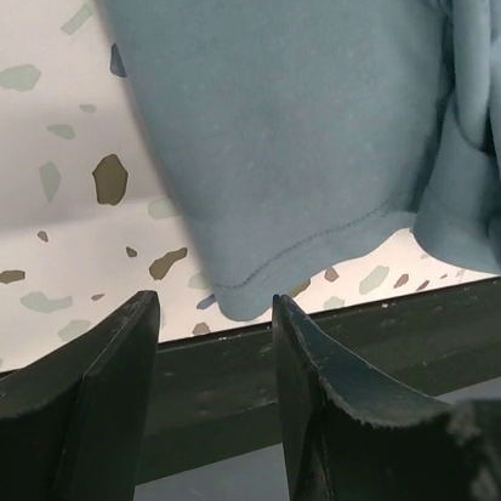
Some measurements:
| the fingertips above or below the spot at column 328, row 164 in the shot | Below. |
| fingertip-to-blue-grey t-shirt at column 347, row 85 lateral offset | Right 5.0 centimetres. |
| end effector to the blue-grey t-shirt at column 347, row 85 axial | 8.0 centimetres. |
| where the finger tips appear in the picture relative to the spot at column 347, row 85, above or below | Below. |
